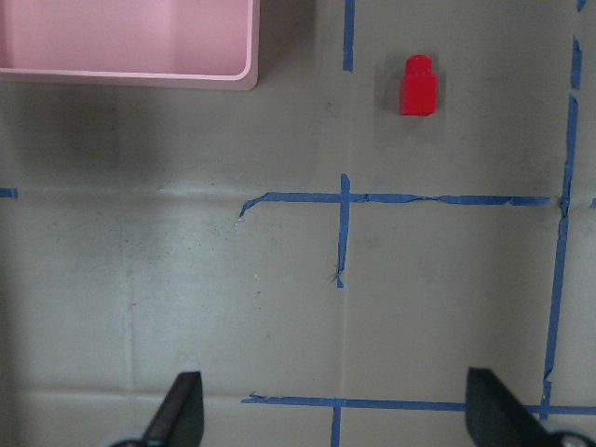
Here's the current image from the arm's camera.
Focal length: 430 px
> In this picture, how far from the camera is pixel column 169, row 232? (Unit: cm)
Pixel column 169, row 232 sits about 49.2 cm away.
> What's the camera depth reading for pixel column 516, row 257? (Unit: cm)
Pixel column 516, row 257 sits about 47.9 cm away.
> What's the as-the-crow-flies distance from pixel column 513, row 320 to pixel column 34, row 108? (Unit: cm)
Best guess: 58.7 cm.
